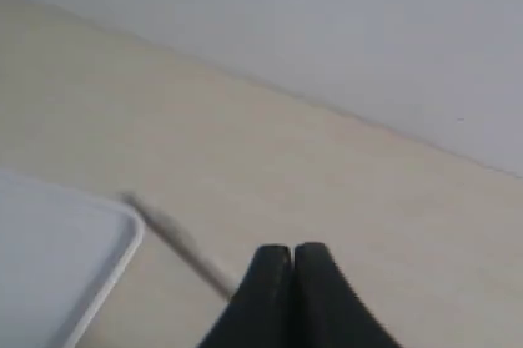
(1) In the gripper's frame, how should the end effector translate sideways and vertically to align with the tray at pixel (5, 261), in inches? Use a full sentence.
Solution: The in-plane displacement from the gripper axis to the tray at pixel (5, 261) amounts to 8.2 in left and 7.5 in down.
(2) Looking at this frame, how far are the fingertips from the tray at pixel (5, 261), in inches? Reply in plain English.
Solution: Straight-line range from the fingertips to the tray at pixel (5, 261): 16.3 in.
